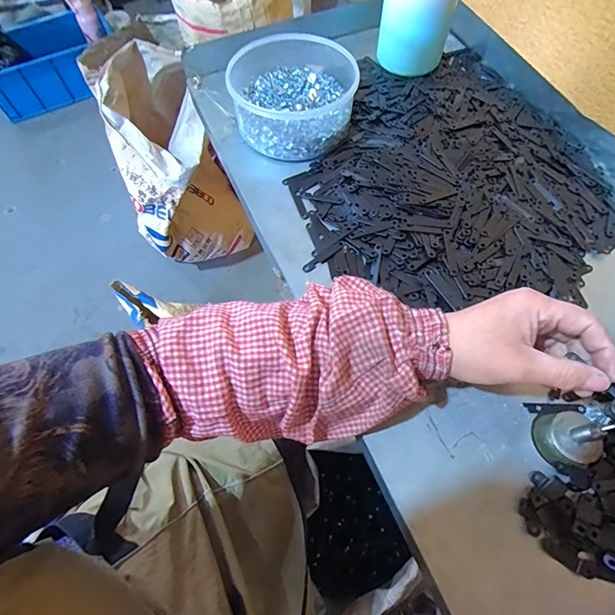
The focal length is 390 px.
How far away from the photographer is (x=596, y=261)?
40.5 cm

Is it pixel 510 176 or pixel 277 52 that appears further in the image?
pixel 277 52

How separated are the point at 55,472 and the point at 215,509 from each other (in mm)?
328

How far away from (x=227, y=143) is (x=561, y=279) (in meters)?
0.412

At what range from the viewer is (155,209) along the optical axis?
104.8cm

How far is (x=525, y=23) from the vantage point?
124.4 cm

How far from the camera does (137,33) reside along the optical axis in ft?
4.857

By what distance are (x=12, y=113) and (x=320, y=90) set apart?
2001 millimetres

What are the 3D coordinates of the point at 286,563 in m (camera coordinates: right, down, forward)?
(-0.028, 0.343, 0.518)

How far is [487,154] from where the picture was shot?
0.445 meters

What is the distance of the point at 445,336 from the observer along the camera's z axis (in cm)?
28.3

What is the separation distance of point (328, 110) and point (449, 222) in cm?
20.3

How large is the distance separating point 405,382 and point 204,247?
1.170 metres

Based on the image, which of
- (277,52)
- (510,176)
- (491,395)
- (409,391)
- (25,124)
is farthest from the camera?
(25,124)

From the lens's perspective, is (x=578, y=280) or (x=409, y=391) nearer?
(x=409, y=391)

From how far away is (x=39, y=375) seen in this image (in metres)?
0.238

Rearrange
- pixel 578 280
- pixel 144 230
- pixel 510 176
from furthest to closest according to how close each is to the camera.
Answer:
pixel 144 230, pixel 510 176, pixel 578 280

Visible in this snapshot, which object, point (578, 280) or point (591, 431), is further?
point (578, 280)

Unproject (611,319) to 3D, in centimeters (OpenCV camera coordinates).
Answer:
(30.1, 1.2, 38.1)

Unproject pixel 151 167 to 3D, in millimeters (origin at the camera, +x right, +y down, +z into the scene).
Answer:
(-390, -349, 964)

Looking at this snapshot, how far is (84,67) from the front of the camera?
1213 mm

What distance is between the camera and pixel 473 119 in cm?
47.9

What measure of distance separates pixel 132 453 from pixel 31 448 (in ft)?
0.219
